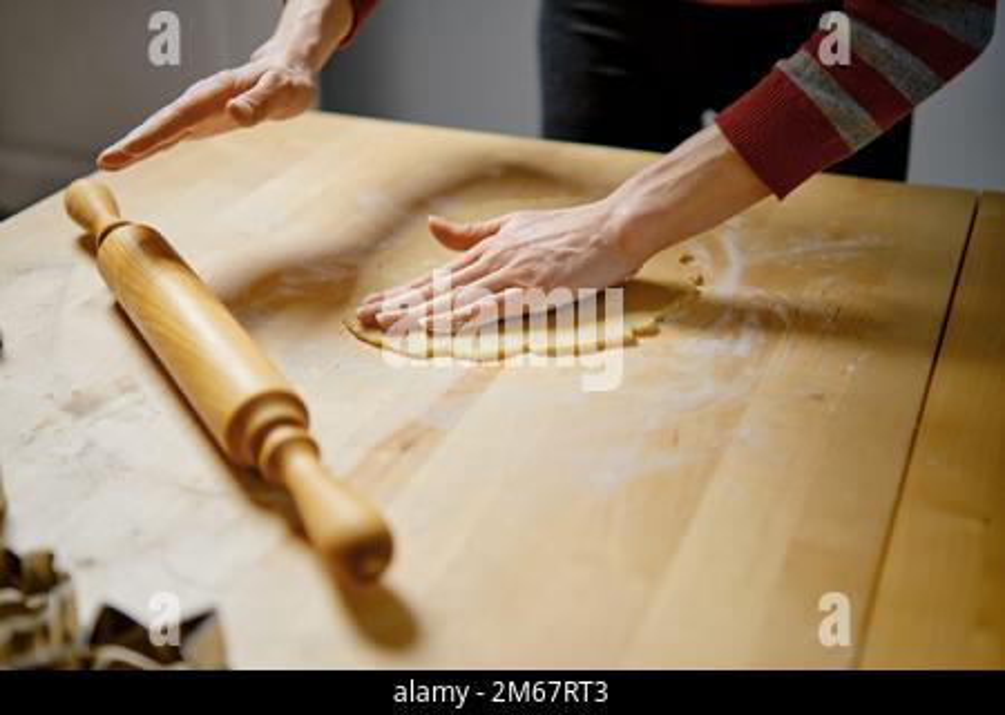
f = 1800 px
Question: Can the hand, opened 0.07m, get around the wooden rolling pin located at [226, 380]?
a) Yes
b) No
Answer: a

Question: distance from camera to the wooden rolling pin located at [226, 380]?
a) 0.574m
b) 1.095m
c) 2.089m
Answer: b

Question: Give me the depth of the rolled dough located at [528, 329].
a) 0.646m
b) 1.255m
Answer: b

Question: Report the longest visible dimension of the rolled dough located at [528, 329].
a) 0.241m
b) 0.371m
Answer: a

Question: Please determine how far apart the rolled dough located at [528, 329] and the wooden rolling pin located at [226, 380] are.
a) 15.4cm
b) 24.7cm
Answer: b

